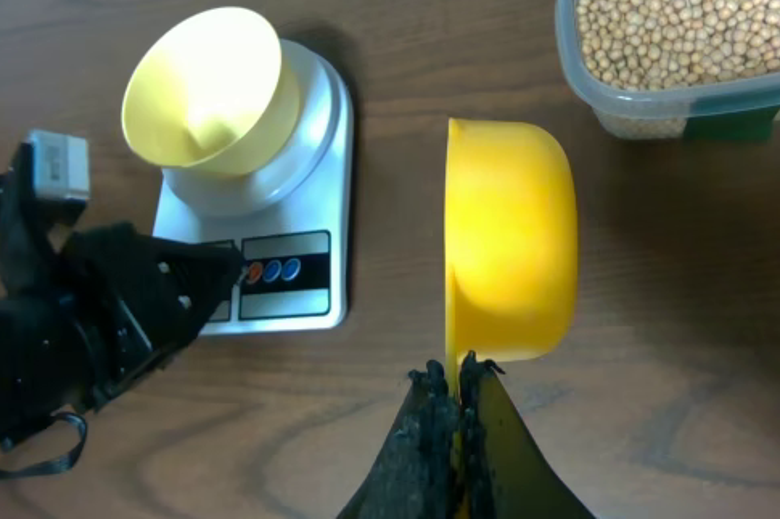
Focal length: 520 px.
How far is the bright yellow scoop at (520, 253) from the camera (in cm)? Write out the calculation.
Actual size ≈ 2.7 cm
Edge pixels: (446, 253), (576, 253)
Size in pixels = 576 - 446 = 130 px
Depth = focal length × actual size / size in pixels = 520 × 2.7 / 130 = 10.8 cm
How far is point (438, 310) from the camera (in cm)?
32.3
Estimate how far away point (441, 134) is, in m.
0.367
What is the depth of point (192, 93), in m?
0.369
